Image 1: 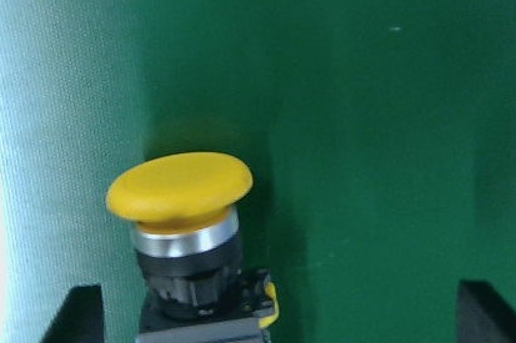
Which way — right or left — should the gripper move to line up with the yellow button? Left
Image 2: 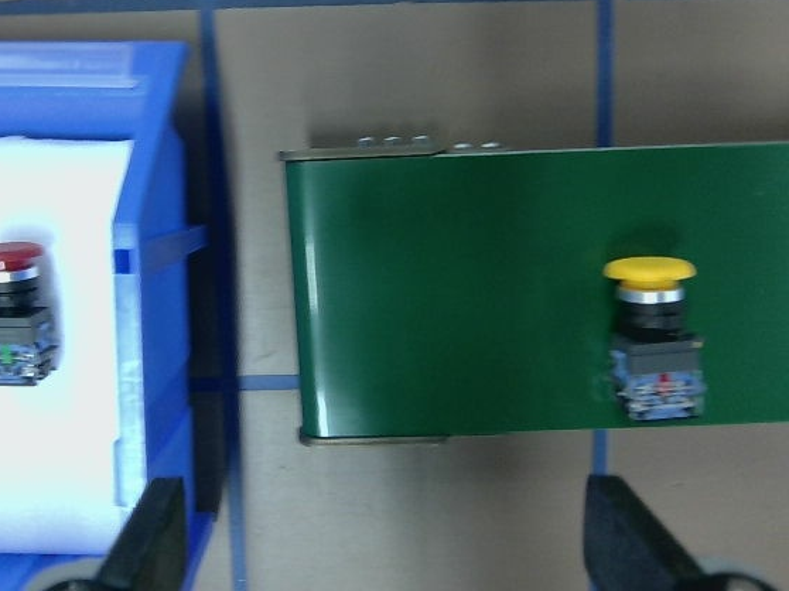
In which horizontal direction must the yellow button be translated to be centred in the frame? Left
